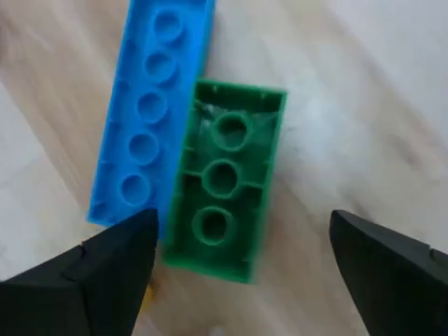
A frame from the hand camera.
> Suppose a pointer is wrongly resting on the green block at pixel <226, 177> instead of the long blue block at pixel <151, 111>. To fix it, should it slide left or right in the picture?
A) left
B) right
A) left
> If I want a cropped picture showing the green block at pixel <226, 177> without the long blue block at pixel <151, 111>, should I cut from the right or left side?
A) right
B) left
B) left
